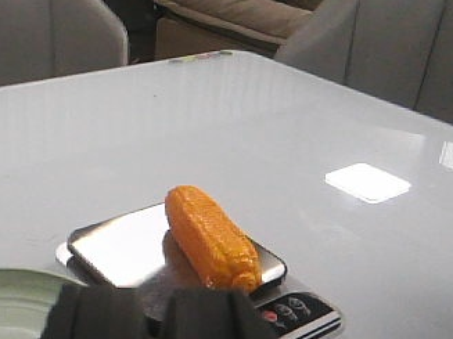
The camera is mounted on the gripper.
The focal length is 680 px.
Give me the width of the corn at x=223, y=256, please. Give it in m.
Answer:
Side to side, the width of the corn at x=223, y=256 is about 0.045 meters.
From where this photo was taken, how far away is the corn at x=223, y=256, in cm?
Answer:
Looking through the camera, the corn at x=223, y=256 is about 48.0 centimeters away.
